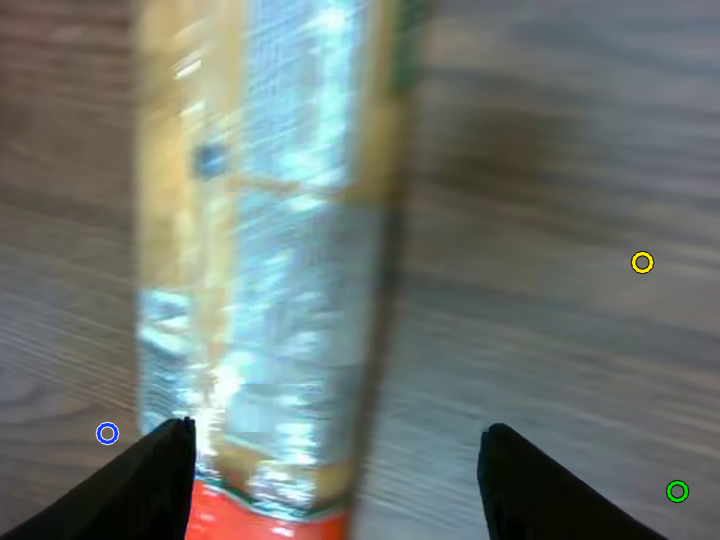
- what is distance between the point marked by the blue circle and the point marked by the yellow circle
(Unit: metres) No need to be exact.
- approximately 0.22 metres
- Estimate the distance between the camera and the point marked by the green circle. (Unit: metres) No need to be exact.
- approximately 0.15 metres
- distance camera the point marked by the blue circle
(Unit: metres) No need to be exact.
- approximately 0.21 metres
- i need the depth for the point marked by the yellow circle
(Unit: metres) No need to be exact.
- approximately 0.14 metres
